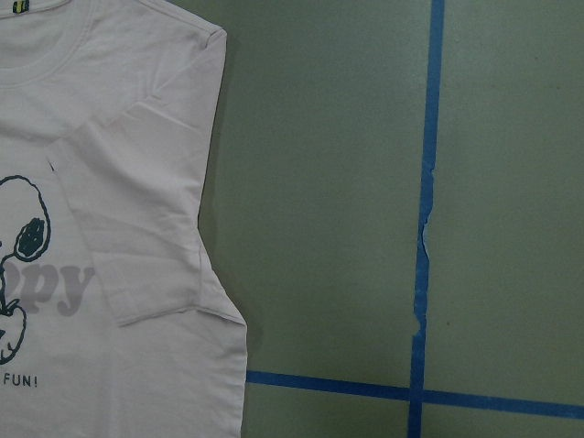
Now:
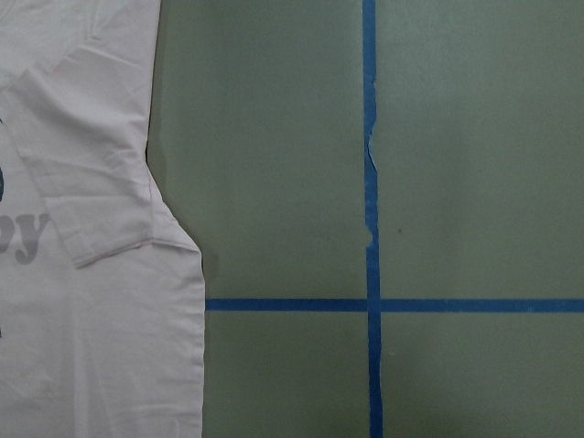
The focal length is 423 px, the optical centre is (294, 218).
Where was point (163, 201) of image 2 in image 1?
[212, 269]
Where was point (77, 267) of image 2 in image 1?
[120, 325]
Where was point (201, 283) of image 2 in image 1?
[244, 355]
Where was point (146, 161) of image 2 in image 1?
[197, 227]
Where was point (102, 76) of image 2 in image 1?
[159, 136]
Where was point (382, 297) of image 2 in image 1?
[425, 388]
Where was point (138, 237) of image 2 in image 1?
[184, 303]
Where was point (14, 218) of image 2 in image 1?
[58, 268]
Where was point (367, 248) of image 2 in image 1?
[414, 337]
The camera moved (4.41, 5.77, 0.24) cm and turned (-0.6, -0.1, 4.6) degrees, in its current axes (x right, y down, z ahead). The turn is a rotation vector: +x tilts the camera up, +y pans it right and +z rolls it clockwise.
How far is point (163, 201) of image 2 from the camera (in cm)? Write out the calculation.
Same point in image 1: (212, 269)
Lens distortion: small
Without the rotation = (212, 269) rotated by (0.6, 0.1, -4.6) degrees = (217, 271)
Shift in y = 271 − 201 = 70 px
Pixels from centre = 271 − 218 = 53 px
Depth = (focal length × move down − pixels from centre × move ahead) ÷ shift = (423 × 5.77 − 53 × 0.24) ÷ 70 = (2440.71 − 12.72) ÷ 70 = 2427.99 ÷ 70 = 34.7 cm
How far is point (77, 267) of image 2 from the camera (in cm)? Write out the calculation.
Same point in image 1: (120, 325)
Lens distortion: small
Without the rotation = (120, 325) rotated by (0.6, 0.1, -4.6) degrees = (130, 334)
Shift in y = 334 − 267 = 67 px
Pixels from centre = 334 − 218 = 116 px
Depth = (focal length × move down − pixels from centre × move ahead) ÷ shift = (423 × 5.77 − 116 × 0.24) ÷ 67 = (2440.71 − 27.84) ÷ 67 = 2412.87 ÷ 67 = 36.0 cm
